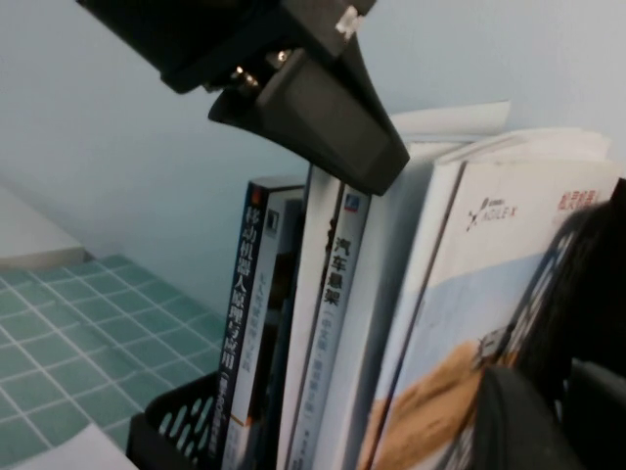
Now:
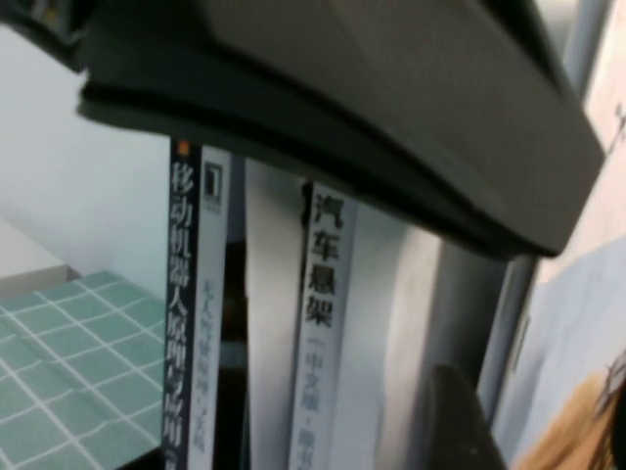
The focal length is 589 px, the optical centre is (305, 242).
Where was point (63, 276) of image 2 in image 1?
[81, 256]
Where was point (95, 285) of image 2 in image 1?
[111, 266]
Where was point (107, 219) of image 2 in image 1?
[125, 210]
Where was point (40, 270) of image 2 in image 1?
[63, 249]
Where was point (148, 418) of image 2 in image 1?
[167, 371]
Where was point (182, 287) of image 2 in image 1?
[244, 276]
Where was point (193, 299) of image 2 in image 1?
[251, 283]
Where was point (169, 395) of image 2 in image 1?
[228, 338]
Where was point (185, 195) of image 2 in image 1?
[253, 225]
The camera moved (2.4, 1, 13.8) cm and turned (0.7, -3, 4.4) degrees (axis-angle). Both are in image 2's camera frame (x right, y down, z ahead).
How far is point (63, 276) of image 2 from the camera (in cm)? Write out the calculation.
In image 1: (81, 256)
Lens distortion: small
Corrected for the turn = (81, 256) rotated by (-0.7, 3, -4.4) degrees = (117, 279)
Shift in x = 117 - 63 = 54 px
Pixels from centre = 117 - 305 = -188 px
Depth = (focal length · move right - pixels from centre · move ahead) / shift = (589 · 2.4 - (-188) · 13.8) / 54 = (1413.6 - (-2594.4)) / 54 = 4008 / 54 = 74.2 cm
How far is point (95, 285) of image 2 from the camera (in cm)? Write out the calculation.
In image 1: (111, 266)
Lens distortion: small
Corrected for the turn = (111, 266) rotated by (-0.7, 3, -4.4) degrees = (147, 286)
Shift in x = 147 - 95 = 52 px
Pixels from centre = 147 - 305 = -158 px
Depth = (focal length · move right - pixels from centre · move ahead) / shift = (589 · 2.4 - (-158) · 13.8) / 52 = (1413.6 - (-2180.4)) / 52 = 3594 / 52 = 69.1 cm
